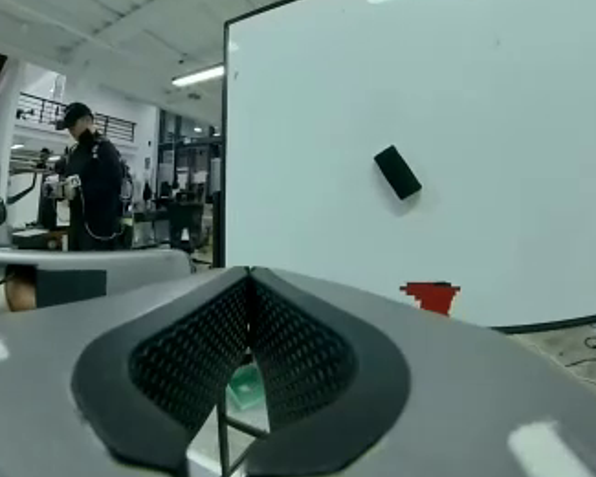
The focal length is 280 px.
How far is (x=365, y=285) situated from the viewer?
0.62m

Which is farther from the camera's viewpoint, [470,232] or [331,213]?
[331,213]

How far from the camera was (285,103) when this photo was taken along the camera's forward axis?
621 mm

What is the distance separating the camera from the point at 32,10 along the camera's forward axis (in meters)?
1.24

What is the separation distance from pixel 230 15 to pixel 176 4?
0.55 meters

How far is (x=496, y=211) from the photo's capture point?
0.49m

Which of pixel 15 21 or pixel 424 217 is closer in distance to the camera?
pixel 424 217

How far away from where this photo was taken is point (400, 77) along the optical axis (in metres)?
0.51

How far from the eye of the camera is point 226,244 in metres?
0.75

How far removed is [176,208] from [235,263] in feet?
9.54

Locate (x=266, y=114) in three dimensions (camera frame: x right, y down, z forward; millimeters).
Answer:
(-75, -307, 644)

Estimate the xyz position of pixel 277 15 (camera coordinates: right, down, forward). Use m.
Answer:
(-0.039, -0.588, 0.580)

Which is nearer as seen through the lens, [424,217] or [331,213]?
[424,217]

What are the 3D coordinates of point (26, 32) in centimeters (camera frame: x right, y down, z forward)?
(-289.7, -193.9, 152.5)

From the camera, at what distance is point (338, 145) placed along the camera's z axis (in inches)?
23.20

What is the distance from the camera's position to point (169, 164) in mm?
3336

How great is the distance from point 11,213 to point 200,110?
2.68 metres

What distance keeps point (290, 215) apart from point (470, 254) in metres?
0.39

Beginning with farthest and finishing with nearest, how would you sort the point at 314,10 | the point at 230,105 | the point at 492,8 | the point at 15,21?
the point at 15,21
the point at 230,105
the point at 314,10
the point at 492,8

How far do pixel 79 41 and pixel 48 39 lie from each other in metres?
0.39

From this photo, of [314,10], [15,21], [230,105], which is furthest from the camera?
[15,21]

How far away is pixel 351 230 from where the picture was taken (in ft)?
2.01

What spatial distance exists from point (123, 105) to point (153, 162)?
913mm
